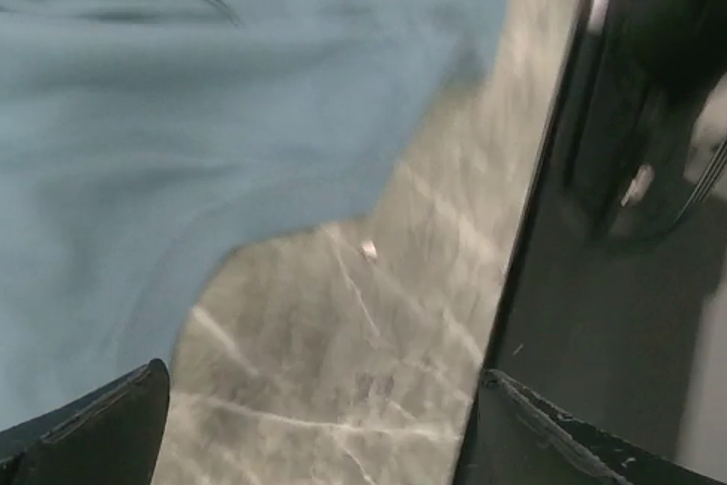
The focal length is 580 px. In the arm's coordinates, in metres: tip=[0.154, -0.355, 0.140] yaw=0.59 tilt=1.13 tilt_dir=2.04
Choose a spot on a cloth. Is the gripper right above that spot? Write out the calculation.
Cloth: at (100, 122)
Going straight down, the gripper lands at: (268, 411)
Offset right in the image: about -0.083 m
Offset up in the image: about 0.129 m
Image right, in the arm's axes = (cos(yaw), sin(yaw)) = (cos(0.59), sin(0.59)) = (0.831, 0.556)
Image up, in the arm's axes = (-sin(yaw), cos(yaw)) = (-0.556, 0.831)
Move = offset right * image right + offset up * image up = -0.083 * (0.831, 0.556) + 0.129 * (-0.556, 0.831) = (-0.141, 0.061) m
New position = tip + move = (0.154, -0.355) + (-0.141, 0.061) = (0.013, -0.294) m
Length of the move = sqrt((-0.141)^2 + 0.061^2) = 0.154 m
Lined up (within 0.02 m)? 0.154 >= 0.02, so no
